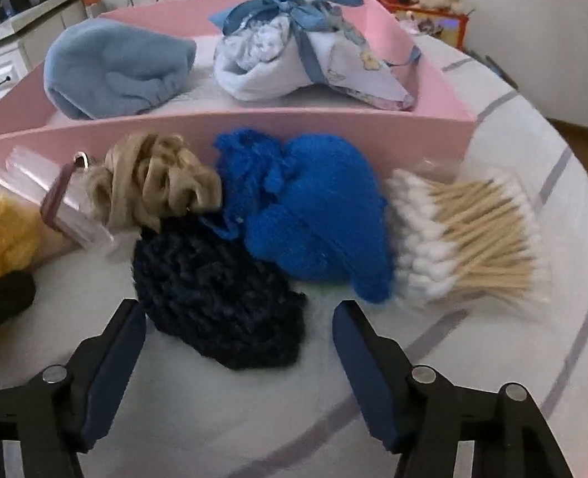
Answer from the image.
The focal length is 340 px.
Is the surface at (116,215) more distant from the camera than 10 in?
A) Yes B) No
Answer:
B)
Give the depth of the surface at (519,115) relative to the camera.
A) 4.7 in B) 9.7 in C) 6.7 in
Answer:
B)
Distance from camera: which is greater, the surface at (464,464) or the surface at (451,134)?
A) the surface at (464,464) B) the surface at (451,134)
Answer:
B)
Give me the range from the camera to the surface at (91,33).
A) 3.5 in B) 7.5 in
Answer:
B)
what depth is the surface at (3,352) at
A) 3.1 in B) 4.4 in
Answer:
B)
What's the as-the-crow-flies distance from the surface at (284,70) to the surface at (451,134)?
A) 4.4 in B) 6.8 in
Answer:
A)
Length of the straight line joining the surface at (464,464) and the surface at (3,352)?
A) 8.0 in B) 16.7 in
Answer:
A)
